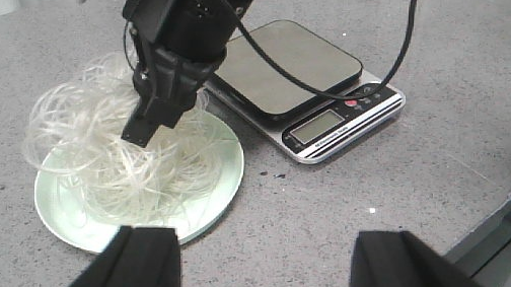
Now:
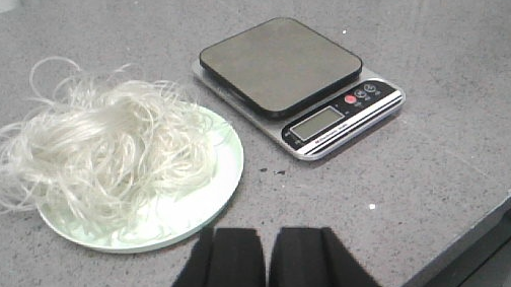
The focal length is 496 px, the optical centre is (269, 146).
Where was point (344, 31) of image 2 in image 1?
[344, 34]
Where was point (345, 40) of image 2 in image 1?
[345, 42]
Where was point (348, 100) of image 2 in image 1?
[348, 103]
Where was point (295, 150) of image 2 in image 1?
[295, 153]
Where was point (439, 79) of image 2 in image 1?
[439, 82]
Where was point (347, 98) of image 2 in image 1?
[347, 101]
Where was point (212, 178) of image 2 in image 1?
[216, 183]
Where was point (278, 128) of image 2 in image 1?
[278, 131]
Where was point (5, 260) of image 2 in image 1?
[5, 264]
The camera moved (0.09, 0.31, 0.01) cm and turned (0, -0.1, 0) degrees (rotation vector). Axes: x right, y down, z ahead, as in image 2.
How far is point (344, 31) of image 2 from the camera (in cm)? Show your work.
Match in image 1: (344, 34)
Lens distortion: small
Without the rotation = (344, 34) rotated by (0, 0.1, 0) degrees = (345, 34)
Shift in y = 34 − 31 = 3 px, too small to triangulate
Depth by eye ≈ 64.1 cm
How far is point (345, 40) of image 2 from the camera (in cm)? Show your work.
Match in image 1: (345, 42)
Lens distortion: small
Without the rotation = (345, 42) rotated by (0, 0.1, 0) degrees = (346, 42)
Shift in y = 42 − 40 = 2 px, too small to triangulate
Depth by eye ≈ 62.6 cm
